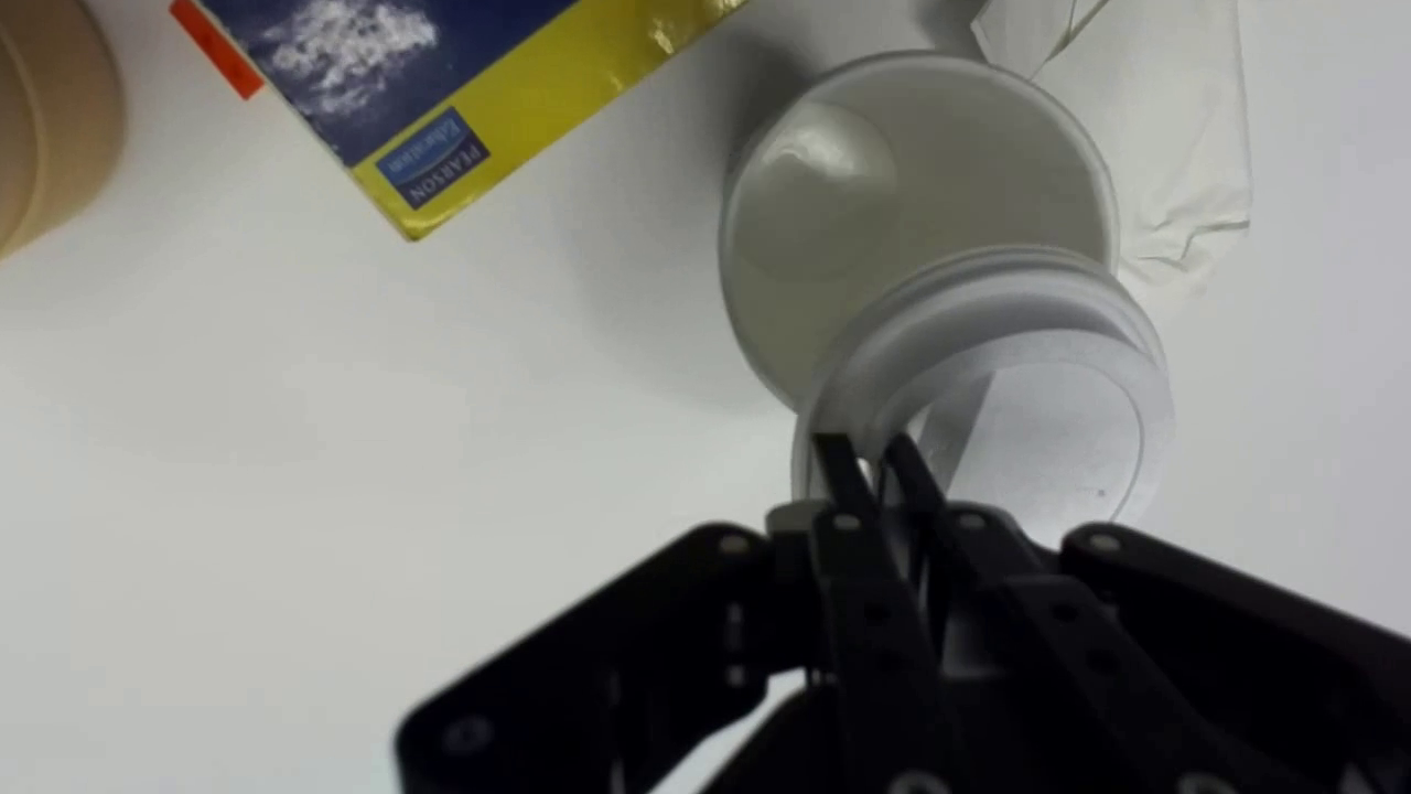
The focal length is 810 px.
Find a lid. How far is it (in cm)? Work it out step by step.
Pixel: (1001, 362)
Edges: (826, 355), (1173, 419)
Span in the image = √((1173 − 826)² + (419 − 355)²) = 353 px
Real span ≈ 7.7 cm
Distance from the camera = focal length × real span ÷ span in the image = 810 × 7.7 ÷ 353 = 17.7 cm
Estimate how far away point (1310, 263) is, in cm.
33.7
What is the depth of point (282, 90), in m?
0.196
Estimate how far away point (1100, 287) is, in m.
0.168
